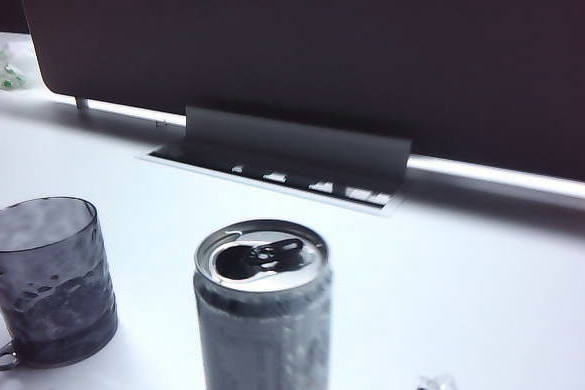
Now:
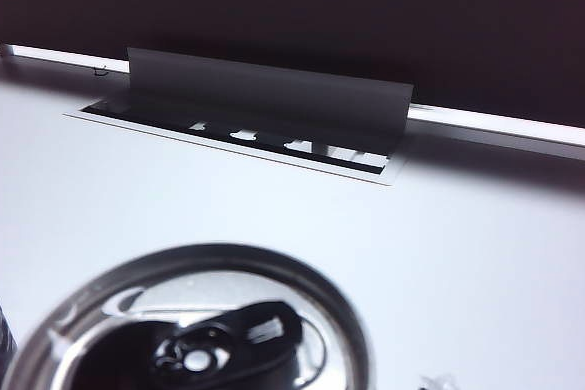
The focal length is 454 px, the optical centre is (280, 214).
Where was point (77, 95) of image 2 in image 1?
[143, 142]
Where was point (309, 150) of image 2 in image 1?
[330, 190]
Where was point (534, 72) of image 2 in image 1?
[506, 133]
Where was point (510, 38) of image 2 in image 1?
[486, 107]
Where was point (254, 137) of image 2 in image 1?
[284, 179]
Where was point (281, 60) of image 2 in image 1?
[308, 118]
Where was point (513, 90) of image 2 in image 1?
[491, 146]
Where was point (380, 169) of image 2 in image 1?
[382, 205]
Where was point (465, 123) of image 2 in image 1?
[456, 171]
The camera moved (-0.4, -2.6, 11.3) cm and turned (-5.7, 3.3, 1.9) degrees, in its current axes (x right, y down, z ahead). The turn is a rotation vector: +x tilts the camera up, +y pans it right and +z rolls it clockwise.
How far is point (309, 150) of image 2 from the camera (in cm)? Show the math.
In image 1: (330, 190)
Lens distortion: small
Corrected for the turn = (330, 190) rotated by (5.7, -3.3, -1.9) degrees = (302, 143)
Shift in x = 302 − 309 = -7 px, too small to triangulate
Depth ≈ 44.9 cm
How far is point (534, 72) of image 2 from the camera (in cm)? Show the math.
In image 1: (506, 133)
Lens distortion: small
Corrected for the turn = (506, 133) rotated by (5.7, -3.3, -1.9) degrees = (476, 81)
Shift in x = 476 − 534 = -58 px
Pixels from centre = 476 − 280 = 196 px
Depth = (focal length × move right − pixels from centre × move ahead) / shift = (454 × (-0.4) − 196 × 11.3) / (-58) = (-181.6 − 2214.8) / (-58) = -2396.4 / (-58) = 41.3 cm
